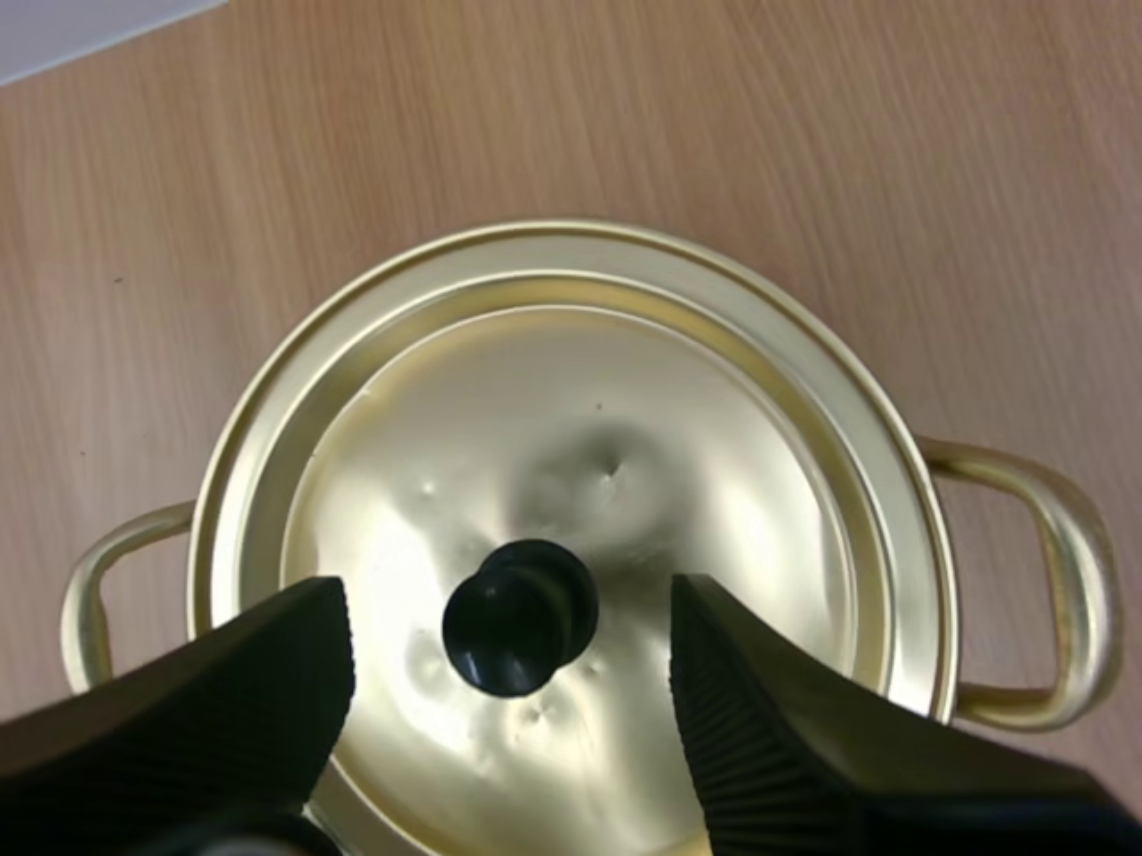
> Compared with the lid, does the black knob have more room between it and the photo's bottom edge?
no
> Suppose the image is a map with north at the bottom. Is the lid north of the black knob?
no
